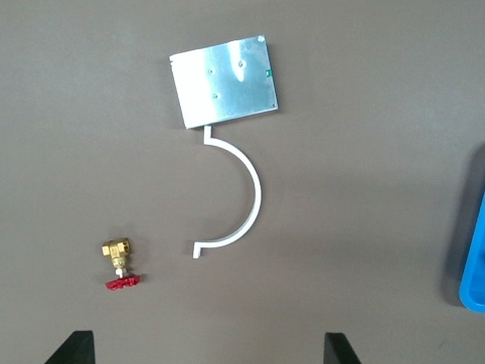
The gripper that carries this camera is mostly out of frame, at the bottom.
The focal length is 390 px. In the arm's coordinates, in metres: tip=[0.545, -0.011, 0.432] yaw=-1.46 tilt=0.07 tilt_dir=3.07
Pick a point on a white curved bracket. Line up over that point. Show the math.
White curved bracket: pixel (202, 244)
Spot straight below the gripper: (230, 201)
Gap right in the image ~ -0.043 m
Gap up in the image ~ -0.061 m
Image right, in the arm's axes = (cos(yaw), sin(yaw)) = (cos(-1.46), sin(-1.46)) = (0.111, -0.994)
Image up, in the arm's axes = (-sin(yaw), cos(yaw)) = (0.994, 0.111)
Move = gap right * image right + gap up * image up = -0.043 * (0.111, -0.994) + (-0.061) * (0.994, 0.111) = (-0.065, 0.036) m
Target = tip + move = (0.545, -0.011) + (-0.065, 0.036) = (0.480, 0.025) m
Length of the move = sqrt((-0.065)**2 + 0.036**2) = 0.074 m
Lined up before moving (within 0.02 m)? 0.074 >= 0.02, so no
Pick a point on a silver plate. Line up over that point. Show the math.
Silver plate: pixel (222, 80)
Spot straight below the gripper: (230, 201)
Gap right in the image ~ -0.006 m
Gap up in the image ~ 0.172 m
Image right, in the arm's axes = (cos(yaw), sin(yaw)) = (cos(-1.46), sin(-1.46)) = (0.111, -0.994)
Image up, in the arm's axes = (-sin(yaw), cos(yaw)) = (0.994, 0.111)
Move = gap right * image right + gap up * image up = -0.006 * (0.111, -0.994) + 0.172 * (0.994, 0.111) = (0.170, 0.025) m
Target = tip + move = (0.545, -0.011) + (0.170, 0.025) = (0.715, 0.014) m
Length of the move = sqrt(0.170**2 + 0.025**2) = 0.172 m
Lined up before moving (within 0.02 m)? 0.172 >= 0.02, so no
